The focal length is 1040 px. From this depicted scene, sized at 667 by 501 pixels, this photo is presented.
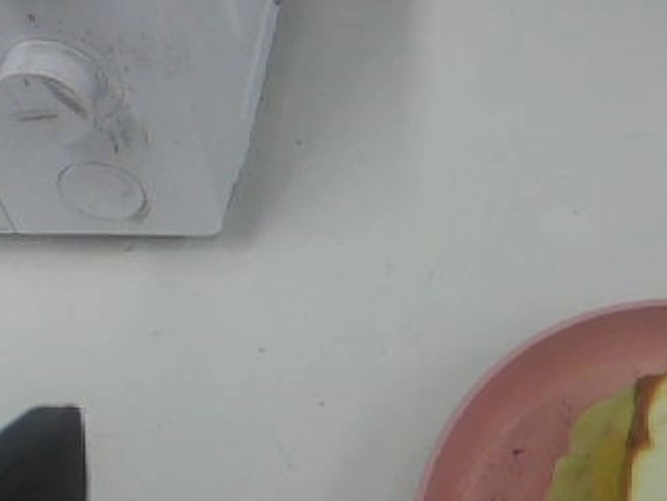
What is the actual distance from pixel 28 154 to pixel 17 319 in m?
0.08

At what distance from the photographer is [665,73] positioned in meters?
0.52

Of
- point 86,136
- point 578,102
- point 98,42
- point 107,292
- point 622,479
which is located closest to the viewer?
point 622,479

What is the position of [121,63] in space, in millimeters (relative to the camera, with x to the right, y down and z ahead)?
(-77, -68, 381)

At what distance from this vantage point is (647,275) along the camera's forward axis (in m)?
0.44

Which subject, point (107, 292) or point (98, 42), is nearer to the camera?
point (98, 42)

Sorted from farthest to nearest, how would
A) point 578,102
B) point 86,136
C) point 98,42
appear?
point 578,102 → point 86,136 → point 98,42

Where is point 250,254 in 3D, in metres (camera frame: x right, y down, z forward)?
(-0.037, 0.002, 0.470)

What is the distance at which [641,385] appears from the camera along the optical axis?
363 mm

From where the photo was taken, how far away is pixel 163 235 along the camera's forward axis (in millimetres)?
482

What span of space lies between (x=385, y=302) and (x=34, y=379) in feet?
0.49

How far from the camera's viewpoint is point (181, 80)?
387mm

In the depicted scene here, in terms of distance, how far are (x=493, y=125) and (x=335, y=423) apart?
17.9 cm

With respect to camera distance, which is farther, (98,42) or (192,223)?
(192,223)

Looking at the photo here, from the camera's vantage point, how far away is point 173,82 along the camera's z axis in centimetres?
38.7

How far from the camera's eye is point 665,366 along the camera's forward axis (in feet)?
1.31

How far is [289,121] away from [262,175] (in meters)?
0.04

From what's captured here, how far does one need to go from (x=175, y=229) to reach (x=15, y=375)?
8.8cm

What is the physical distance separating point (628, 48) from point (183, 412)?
0.967 ft

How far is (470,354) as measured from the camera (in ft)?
1.40

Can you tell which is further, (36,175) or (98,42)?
(36,175)

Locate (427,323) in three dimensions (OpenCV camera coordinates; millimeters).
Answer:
(40, 31, 438)

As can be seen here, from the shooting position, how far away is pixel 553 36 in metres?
0.55
